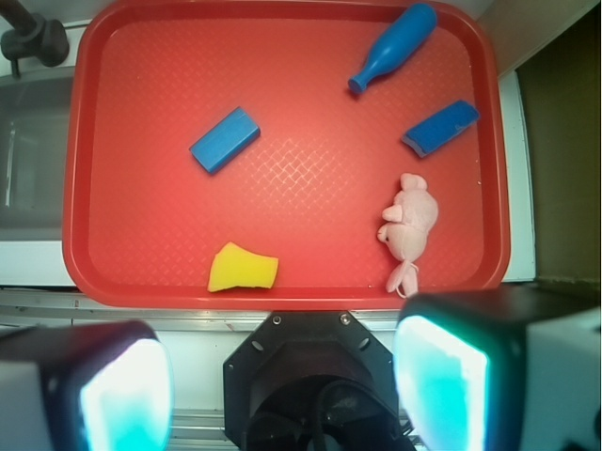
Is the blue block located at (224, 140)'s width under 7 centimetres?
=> Yes
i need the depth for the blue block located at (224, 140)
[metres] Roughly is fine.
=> Approx. 0.29 metres
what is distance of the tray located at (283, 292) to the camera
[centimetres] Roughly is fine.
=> Approx. 28 centimetres
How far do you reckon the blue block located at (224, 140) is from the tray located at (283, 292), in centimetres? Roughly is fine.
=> Approx. 15 centimetres
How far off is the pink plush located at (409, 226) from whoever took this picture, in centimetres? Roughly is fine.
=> Approx. 26 centimetres
